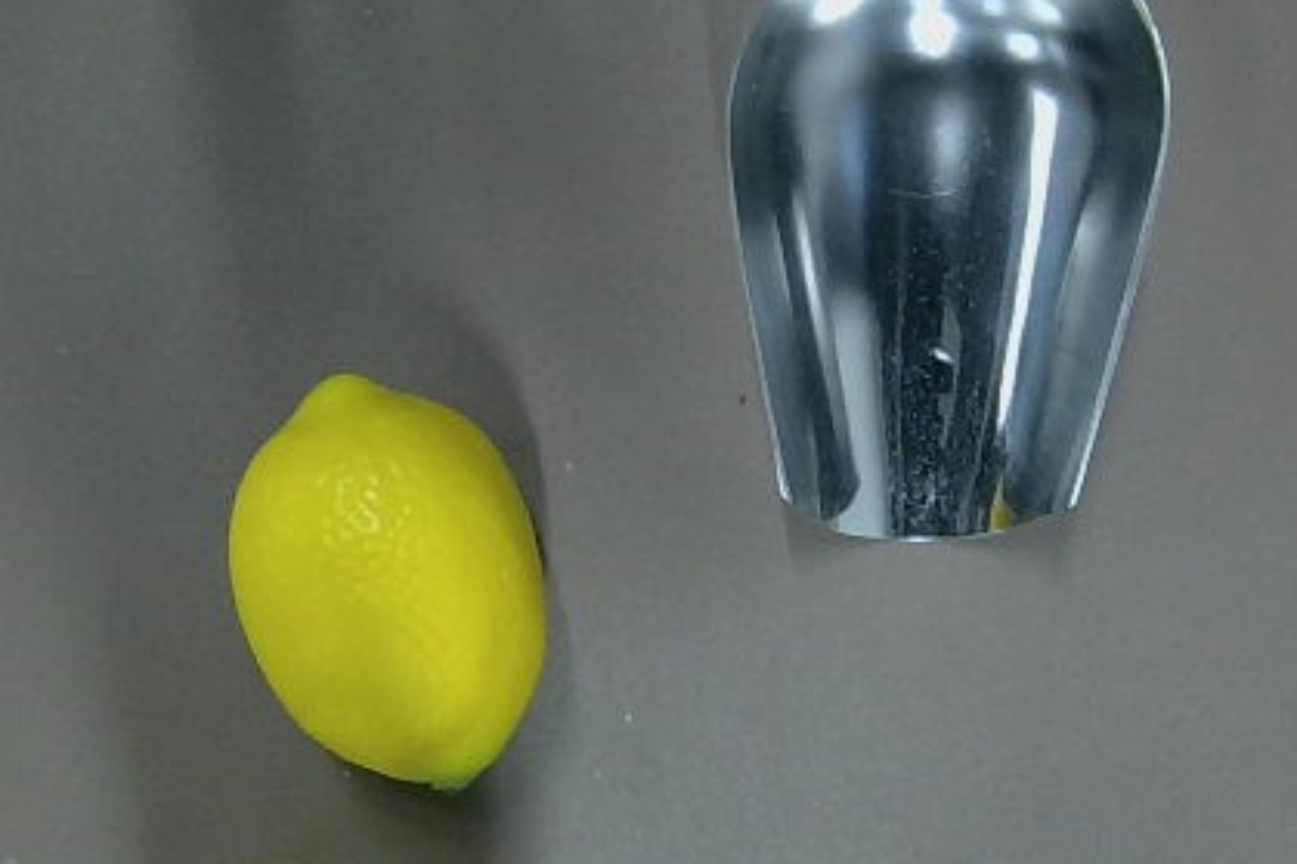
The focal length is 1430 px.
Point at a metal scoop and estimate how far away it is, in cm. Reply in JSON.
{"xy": [948, 82], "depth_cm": 30.9}
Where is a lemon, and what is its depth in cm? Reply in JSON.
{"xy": [385, 558], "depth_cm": 29.1}
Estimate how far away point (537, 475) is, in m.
0.354
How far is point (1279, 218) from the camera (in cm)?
35.7
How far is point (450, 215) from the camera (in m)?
0.350
